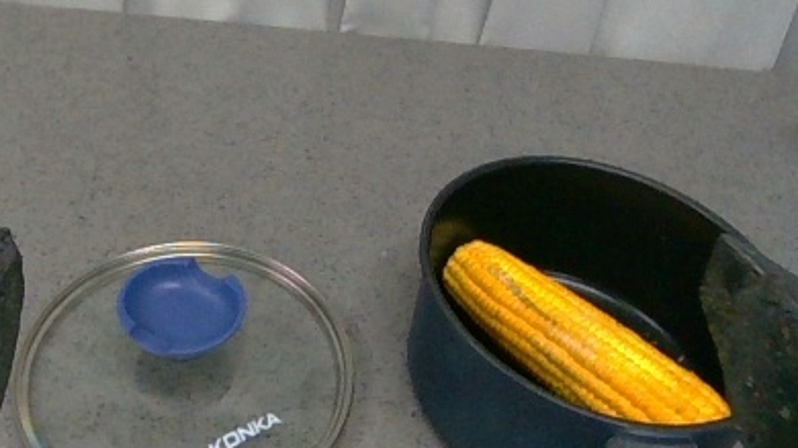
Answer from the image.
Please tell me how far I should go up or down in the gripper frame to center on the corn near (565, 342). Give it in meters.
0.212m down
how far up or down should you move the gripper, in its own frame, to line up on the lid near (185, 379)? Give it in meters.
0.259m down
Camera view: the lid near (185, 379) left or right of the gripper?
left
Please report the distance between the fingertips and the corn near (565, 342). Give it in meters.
0.311m
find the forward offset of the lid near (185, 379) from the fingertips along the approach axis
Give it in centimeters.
21.3cm
